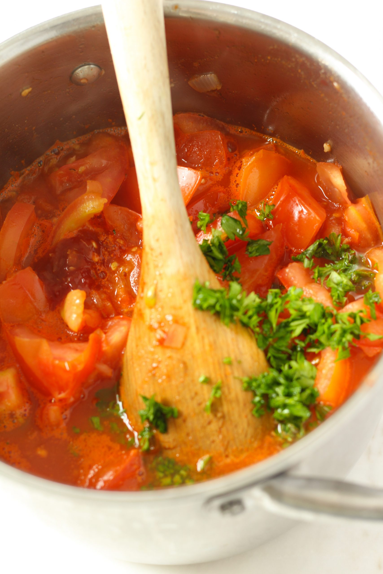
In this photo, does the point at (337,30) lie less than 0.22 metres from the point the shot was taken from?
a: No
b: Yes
a
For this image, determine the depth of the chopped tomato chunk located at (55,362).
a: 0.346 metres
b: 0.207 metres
a
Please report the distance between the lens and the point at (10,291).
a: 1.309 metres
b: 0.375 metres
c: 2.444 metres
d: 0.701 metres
b
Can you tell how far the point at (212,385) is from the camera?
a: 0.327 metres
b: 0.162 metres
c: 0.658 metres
a
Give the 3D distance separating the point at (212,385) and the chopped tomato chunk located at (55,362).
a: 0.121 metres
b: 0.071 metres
b
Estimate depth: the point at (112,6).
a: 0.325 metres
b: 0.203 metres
a
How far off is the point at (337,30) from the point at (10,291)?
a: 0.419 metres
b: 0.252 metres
b
